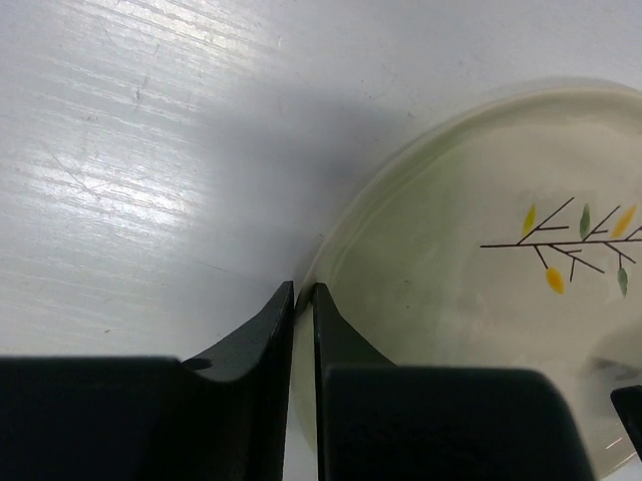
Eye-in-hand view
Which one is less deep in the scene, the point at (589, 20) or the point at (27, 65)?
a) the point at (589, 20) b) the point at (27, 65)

b)

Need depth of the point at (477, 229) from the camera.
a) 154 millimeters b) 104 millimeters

a)

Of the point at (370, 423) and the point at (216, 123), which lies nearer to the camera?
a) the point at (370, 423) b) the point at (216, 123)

a)

